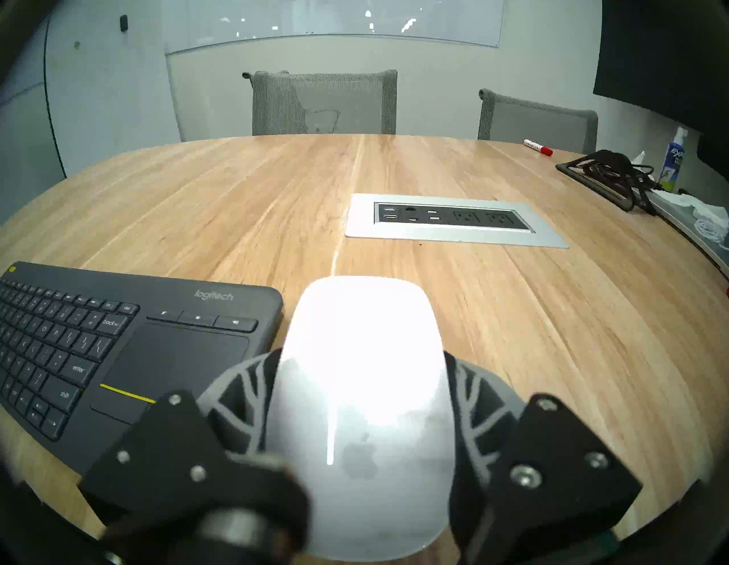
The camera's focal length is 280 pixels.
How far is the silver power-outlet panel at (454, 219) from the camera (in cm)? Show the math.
Actual size ≈ 25.0 cm
Opposite edges: (348, 214), (549, 225)
Size in the image = √((549 − 348)² + (225 − 214)²) = 201 px
Depth = focal length × actual size / size in the image = 280 × 25.0 / 201 = 34.8 cm
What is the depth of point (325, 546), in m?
0.07
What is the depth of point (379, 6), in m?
1.74
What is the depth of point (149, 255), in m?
0.25
